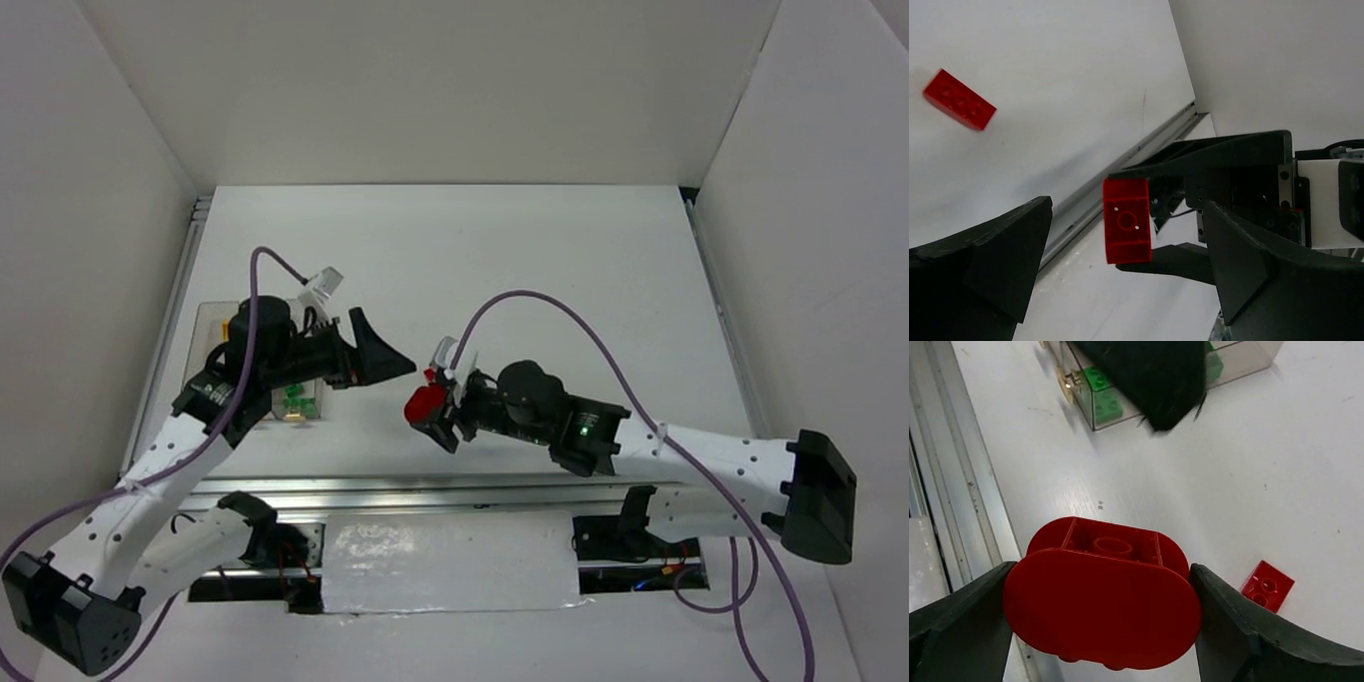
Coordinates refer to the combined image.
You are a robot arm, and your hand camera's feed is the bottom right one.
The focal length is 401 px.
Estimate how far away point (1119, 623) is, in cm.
12.4
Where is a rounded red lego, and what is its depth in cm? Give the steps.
Pixel: (1102, 607)
Edges: (1007, 577), (1200, 612)
Size in pixels = sqrt((1200 - 1007)^2 + (612 - 577)^2) = 196 px
True size: about 6.0 cm
Depth = focal length * true size / size in pixels = 401 * 6.0 / 196 = 12.3 cm
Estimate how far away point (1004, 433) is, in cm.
40.4
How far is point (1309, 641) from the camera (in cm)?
7.9
